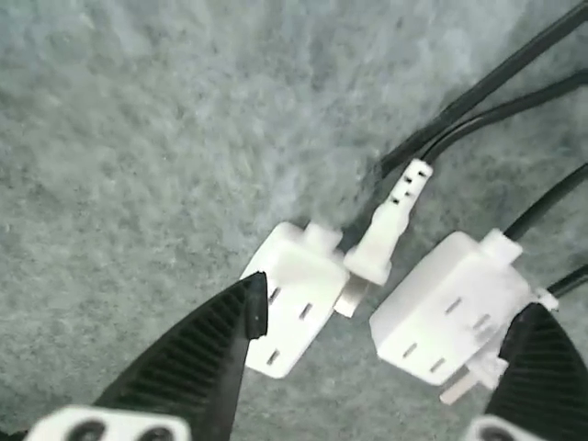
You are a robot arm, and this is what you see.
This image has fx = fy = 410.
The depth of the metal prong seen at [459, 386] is 14.6 cm.
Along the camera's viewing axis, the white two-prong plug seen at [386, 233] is 12.8 cm out.
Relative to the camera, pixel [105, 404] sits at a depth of 7.6 cm.
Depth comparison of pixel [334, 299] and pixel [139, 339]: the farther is pixel [139, 339].
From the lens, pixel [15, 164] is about 13.4 cm away.
